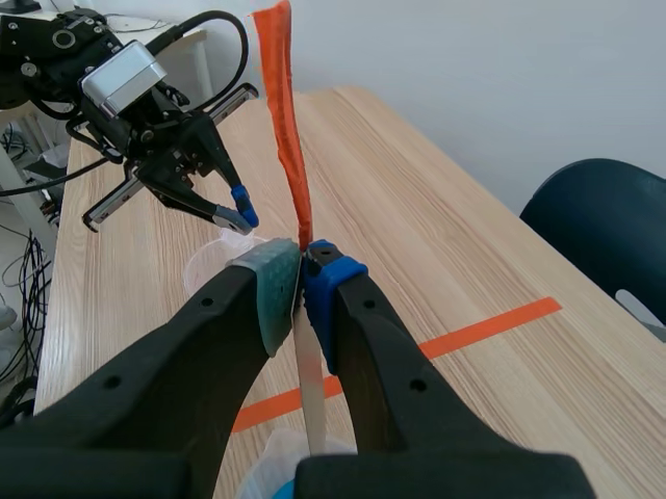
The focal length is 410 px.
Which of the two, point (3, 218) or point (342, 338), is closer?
point (342, 338)

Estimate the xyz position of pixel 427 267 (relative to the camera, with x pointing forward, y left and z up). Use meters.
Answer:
(0.500, -0.107, -0.025)

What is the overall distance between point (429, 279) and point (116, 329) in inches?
14.04

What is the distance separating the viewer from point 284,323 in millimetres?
120

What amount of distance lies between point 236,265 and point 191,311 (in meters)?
0.022

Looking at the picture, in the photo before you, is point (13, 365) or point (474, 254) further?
point (13, 365)

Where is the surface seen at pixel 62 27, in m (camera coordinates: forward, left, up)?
(0.273, 0.188, 0.150)

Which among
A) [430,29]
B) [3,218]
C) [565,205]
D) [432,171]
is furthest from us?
[3,218]

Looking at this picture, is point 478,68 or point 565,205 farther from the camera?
point 478,68

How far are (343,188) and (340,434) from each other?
371 mm

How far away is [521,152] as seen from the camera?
40.12 inches

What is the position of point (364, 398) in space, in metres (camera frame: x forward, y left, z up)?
(0.079, -0.005, -0.029)

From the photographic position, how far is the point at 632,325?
1.412ft

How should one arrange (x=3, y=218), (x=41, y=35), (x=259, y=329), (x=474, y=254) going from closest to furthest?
(x=259, y=329), (x=41, y=35), (x=474, y=254), (x=3, y=218)

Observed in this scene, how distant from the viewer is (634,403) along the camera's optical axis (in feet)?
1.208

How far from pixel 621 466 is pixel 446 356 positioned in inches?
6.42

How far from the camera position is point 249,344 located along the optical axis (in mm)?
99

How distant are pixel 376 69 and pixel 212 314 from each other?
43.23 inches

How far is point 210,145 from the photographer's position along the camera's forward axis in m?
0.296

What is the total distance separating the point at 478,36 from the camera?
35.46 inches

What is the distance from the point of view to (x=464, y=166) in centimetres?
112.3

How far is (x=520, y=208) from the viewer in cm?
112.2

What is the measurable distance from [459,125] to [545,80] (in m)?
0.224
